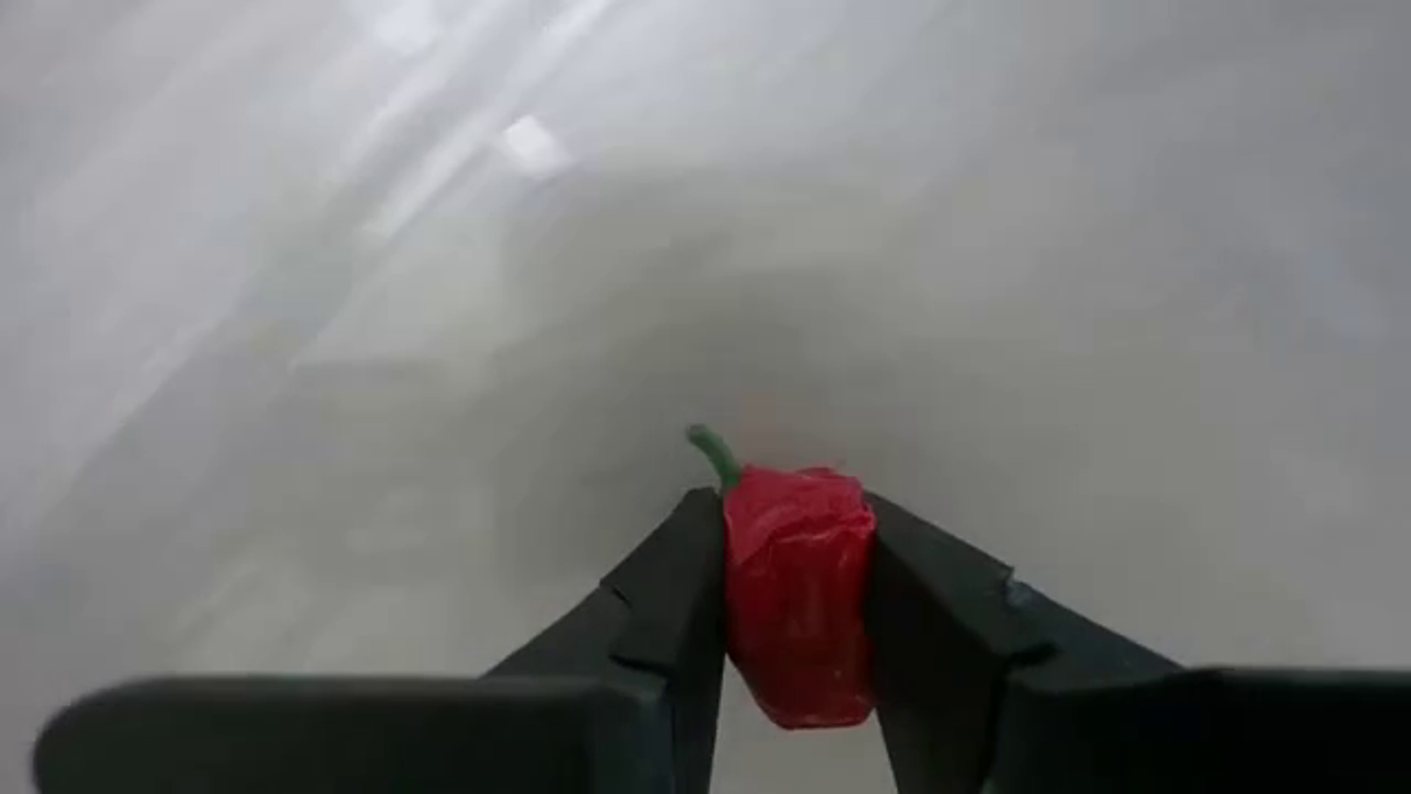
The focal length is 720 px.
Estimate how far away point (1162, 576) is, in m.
0.125
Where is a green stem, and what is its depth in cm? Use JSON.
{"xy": [702, 437], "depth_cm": 10.8}
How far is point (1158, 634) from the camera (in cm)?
12.7
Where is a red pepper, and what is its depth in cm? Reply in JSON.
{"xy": [801, 521], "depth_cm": 8.8}
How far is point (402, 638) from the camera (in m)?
0.111
